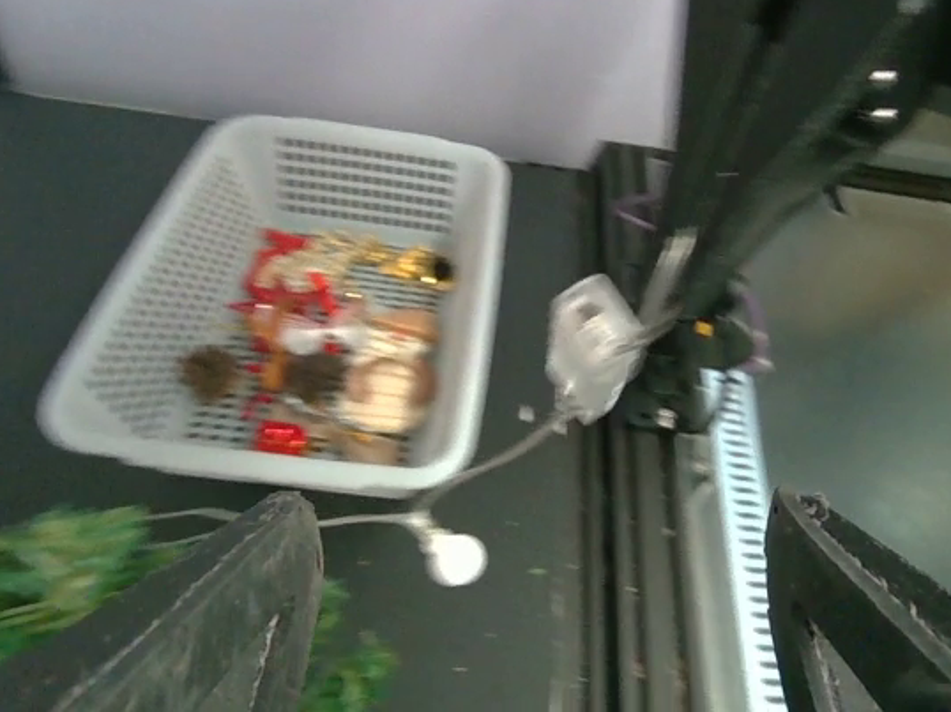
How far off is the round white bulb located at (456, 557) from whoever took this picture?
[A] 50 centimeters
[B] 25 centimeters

A

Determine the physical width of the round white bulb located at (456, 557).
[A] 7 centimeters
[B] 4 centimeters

B

